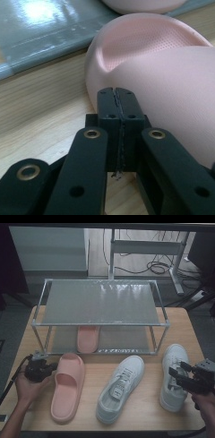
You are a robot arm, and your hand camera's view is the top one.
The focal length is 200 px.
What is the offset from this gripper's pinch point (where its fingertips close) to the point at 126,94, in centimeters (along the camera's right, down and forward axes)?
(0.9, -0.3, 0.0)

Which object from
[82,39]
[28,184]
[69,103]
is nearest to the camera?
[28,184]

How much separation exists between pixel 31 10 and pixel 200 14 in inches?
7.09

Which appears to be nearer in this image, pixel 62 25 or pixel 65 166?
pixel 65 166

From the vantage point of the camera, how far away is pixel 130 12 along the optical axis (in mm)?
180

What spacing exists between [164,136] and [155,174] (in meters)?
0.017

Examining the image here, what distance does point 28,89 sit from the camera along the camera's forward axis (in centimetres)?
14.8

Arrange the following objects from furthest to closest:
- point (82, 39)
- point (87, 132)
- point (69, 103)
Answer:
point (82, 39), point (69, 103), point (87, 132)

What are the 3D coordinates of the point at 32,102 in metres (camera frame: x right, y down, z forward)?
(-0.056, -0.004, 0.144)

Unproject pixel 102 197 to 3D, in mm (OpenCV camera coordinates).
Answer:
(-1, 24, 51)

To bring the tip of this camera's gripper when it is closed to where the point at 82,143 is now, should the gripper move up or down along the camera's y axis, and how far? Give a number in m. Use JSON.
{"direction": "down", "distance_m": 0.018}

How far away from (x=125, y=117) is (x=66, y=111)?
71mm

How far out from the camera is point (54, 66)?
0.161 m

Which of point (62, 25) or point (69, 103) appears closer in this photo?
point (69, 103)

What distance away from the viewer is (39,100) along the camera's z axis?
14.5 centimetres

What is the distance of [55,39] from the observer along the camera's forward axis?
17.0cm

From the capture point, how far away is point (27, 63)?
15.4 centimetres

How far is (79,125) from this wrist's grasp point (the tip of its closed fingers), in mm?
43

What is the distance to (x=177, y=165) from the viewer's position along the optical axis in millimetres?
61

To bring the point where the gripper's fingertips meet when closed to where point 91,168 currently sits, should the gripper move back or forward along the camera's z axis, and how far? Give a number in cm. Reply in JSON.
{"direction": "back", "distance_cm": 4.8}

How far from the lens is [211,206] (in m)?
0.047

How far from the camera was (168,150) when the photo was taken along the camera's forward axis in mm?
68

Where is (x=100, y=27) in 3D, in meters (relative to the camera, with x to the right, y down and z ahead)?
(-0.007, -0.076, 0.185)

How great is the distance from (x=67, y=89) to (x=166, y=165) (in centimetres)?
10.9

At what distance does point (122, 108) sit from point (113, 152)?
0.068 ft

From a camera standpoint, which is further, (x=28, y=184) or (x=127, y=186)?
(x=127, y=186)

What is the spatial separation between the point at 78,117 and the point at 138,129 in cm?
6.9
